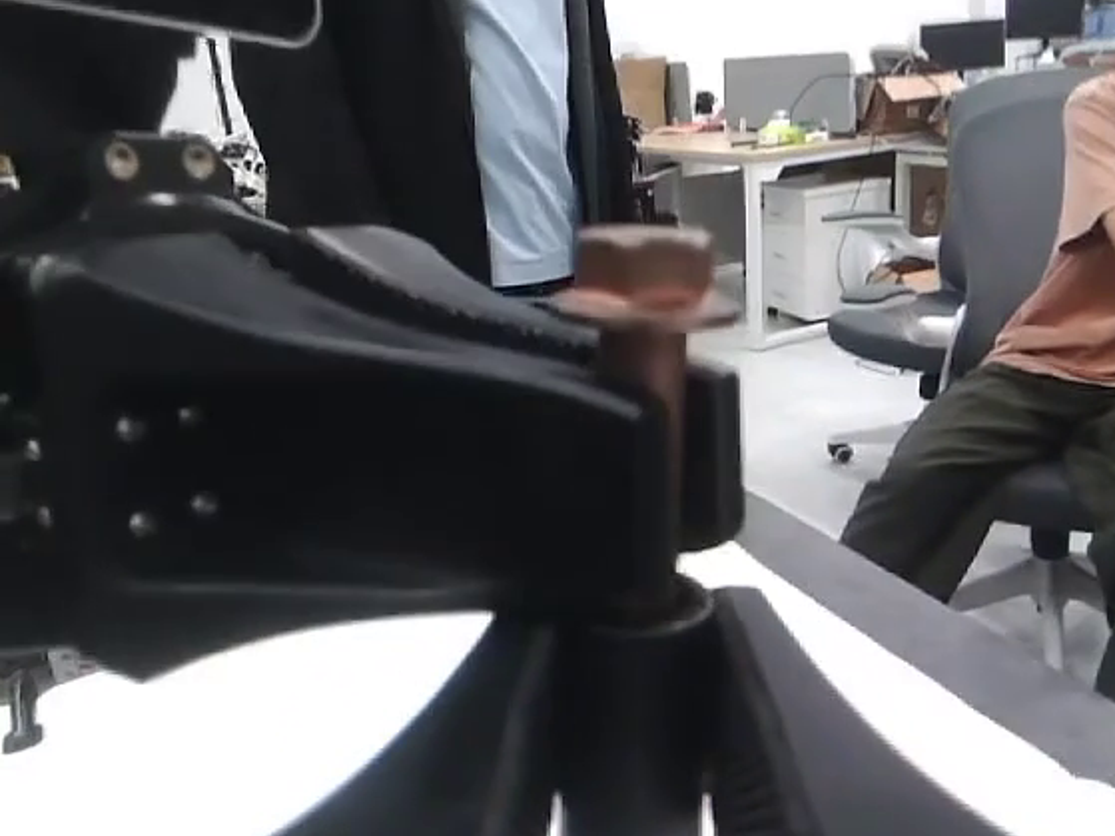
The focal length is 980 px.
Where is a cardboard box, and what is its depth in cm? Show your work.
Position in the image: (902, 100)
Edges: (913, 74), (913, 132)
Span in the image = 132 - 74 = 58 px
True span ≈ 20.1 cm
Distance from the camera = focal length · true span / span in the image = 980 · 20.1 / 58 = 339.6 cm
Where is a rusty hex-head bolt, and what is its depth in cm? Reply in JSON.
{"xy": [645, 278], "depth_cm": 9.7}
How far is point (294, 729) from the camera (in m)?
0.589
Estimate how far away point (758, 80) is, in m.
3.619
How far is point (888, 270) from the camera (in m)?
3.212
